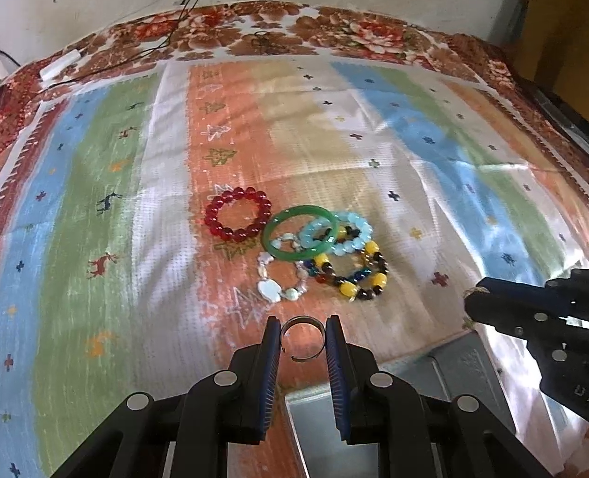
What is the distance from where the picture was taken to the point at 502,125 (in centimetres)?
56.5

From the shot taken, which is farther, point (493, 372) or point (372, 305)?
point (372, 305)

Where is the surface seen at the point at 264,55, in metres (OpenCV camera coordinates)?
(-0.073, -0.436, 0.578)

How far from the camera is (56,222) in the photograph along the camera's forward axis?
25.9 centimetres

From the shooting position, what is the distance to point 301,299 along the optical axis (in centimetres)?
24.3

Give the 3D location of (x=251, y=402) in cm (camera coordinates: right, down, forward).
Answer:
(-1.2, 4.5, 6.9)

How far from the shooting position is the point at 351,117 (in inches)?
16.88

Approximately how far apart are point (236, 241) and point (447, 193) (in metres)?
0.273

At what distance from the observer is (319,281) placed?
25.6 centimetres

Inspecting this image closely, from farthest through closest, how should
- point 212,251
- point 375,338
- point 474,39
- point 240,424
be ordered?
point 474,39
point 212,251
point 375,338
point 240,424

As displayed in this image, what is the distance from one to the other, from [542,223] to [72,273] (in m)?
0.655

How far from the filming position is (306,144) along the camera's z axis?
370mm

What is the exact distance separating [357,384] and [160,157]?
36.0 centimetres

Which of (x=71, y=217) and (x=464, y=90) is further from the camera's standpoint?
(x=464, y=90)

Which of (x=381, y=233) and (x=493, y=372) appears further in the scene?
(x=381, y=233)

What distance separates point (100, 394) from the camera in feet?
0.545

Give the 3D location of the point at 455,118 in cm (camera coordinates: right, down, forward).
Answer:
(34.2, -26.5, 51.0)

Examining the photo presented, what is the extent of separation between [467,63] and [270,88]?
0.824m

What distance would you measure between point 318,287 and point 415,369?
112 mm

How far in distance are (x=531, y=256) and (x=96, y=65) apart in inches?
40.17

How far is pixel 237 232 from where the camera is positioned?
0.918 ft

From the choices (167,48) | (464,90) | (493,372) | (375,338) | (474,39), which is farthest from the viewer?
(474,39)

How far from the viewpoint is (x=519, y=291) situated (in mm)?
116
